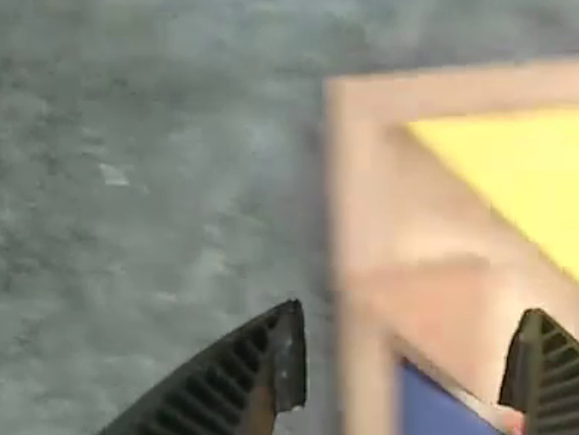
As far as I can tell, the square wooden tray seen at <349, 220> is 14 centimeters from the camera.
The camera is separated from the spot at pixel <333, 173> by 14 centimeters.
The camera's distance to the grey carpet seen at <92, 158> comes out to 14 centimeters.
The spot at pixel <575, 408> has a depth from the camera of 10 centimeters.
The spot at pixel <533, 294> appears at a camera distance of 15 centimeters.
